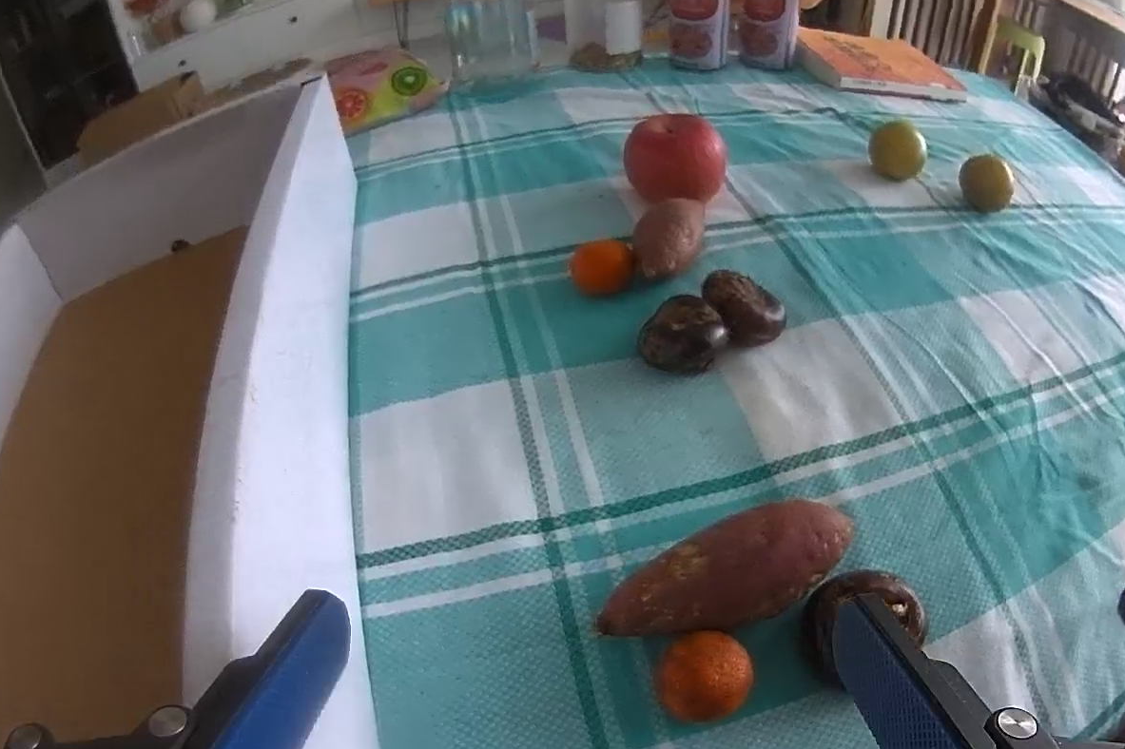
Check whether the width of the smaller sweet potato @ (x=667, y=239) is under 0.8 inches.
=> no
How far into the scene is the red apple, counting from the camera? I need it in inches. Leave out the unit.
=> 13.0
